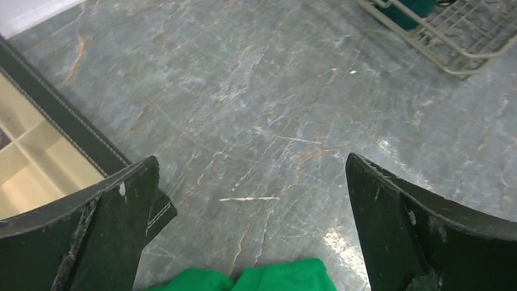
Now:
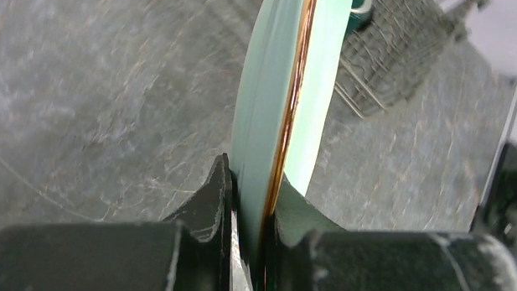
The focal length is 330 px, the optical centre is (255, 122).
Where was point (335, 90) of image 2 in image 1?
[428, 59]
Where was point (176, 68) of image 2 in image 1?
[277, 48]
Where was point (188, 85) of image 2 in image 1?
[287, 60]
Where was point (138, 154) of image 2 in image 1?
[248, 109]
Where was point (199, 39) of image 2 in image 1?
[296, 27]
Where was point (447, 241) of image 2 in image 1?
on the gripper
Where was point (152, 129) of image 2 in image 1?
[258, 92]
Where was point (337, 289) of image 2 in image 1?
on the gripper
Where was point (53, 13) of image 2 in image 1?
[192, 20]
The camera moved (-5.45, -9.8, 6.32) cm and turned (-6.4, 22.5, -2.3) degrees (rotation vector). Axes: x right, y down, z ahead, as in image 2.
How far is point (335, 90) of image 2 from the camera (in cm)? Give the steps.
Match in image 1: (428, 59)
Lens distortion: small
With the camera's turn undone = (428, 59) rotated by (6.4, -22.5, 2.3) degrees = (290, 33)
Disparity in y = 33 - 90 = -57 px
Pixels from centre = 33 - 122 = -89 px
Depth = (focal length · move down - pixels from centre · move ahead) / disparity = (330 · (-9.8) - (-89) · 6.32) / (-57) = (-3234 - (-562.48)) / (-57) = -2671.52 / (-57) = 46.9 cm
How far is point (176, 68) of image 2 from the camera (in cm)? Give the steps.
Match in image 1: (277, 48)
Lens distortion: small
With the camera's turn undone = (277, 48) rotated by (6.4, -22.5, 2.3) degrees = (146, 1)
Disparity in y = 1 - 68 = -67 px
Pixels from centre = 1 - 122 = -121 px
Depth = (focal length · move down - pixels from centre · move ahead) / disparity = (330 · (-9.8) - (-121) · 6.32) / (-67) = (-3234 - (-764.72)) / (-67) = -2469.28 / (-67) = 36.9 cm
